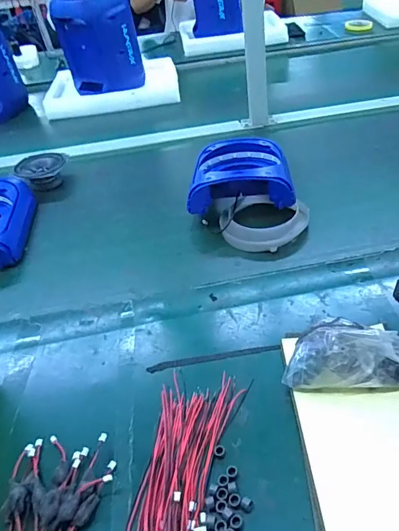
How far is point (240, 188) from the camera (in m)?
0.69
